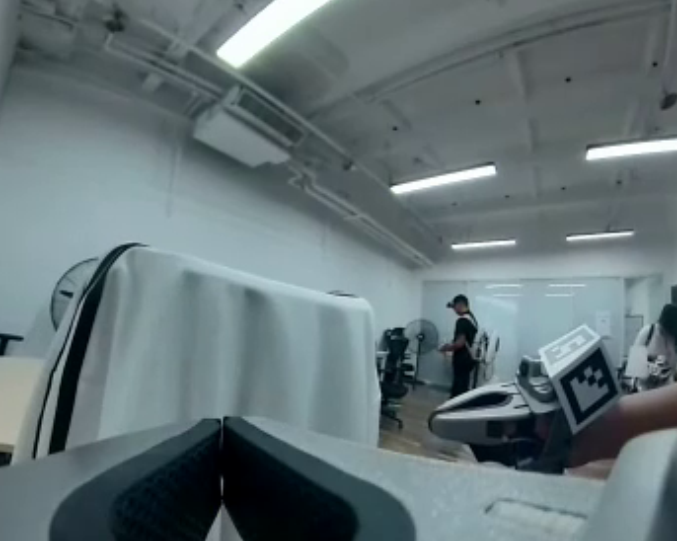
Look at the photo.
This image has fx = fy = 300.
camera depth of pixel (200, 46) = 6.7 feet
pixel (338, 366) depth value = 0.8 feet
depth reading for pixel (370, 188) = 17.2 feet
